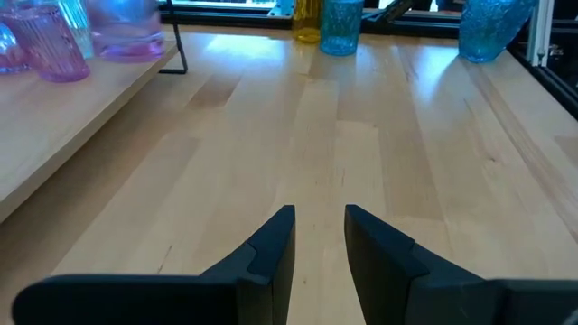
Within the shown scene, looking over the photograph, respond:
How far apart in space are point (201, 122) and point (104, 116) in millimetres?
97

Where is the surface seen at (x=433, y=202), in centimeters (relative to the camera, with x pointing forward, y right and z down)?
(25.0, 12.1, 3.2)

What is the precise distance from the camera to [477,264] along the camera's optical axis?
0.681 ft

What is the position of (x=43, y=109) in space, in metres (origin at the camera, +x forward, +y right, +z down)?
(0.277, -0.237, -0.054)

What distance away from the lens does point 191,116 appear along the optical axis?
1.143ft

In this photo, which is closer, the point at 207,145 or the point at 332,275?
the point at 332,275

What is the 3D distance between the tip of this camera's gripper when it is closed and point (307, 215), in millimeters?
133

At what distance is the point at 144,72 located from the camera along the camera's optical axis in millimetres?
335

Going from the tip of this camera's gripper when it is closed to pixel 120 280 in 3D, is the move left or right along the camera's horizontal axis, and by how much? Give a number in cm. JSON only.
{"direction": "left", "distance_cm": 3.1}

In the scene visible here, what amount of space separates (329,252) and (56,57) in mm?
335

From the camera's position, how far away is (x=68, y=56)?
12.01 inches

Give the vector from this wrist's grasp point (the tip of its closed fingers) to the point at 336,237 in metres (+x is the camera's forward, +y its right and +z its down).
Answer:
(0.115, 0.024, 0.037)

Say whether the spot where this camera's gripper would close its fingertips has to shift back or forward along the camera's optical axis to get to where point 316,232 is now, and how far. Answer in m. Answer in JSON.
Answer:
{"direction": "forward", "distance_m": 0.119}

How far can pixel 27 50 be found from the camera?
29.6 centimetres

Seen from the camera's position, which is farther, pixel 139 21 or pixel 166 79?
pixel 166 79

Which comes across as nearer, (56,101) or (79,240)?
(79,240)

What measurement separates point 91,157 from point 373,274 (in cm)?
31.3

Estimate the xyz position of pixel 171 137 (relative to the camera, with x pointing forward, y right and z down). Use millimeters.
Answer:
(317, -131, -30)

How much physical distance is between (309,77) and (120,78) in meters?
0.239

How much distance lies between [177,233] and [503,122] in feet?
1.207

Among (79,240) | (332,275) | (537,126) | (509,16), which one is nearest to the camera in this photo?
(332,275)

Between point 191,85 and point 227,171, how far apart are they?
187 mm

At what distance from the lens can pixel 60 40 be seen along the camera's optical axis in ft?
0.971

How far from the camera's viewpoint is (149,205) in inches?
9.77

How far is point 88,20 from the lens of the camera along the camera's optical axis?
32.8cm

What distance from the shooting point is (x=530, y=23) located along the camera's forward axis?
1.484 feet

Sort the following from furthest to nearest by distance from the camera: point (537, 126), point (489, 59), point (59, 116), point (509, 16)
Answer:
point (489, 59) > point (509, 16) > point (537, 126) > point (59, 116)
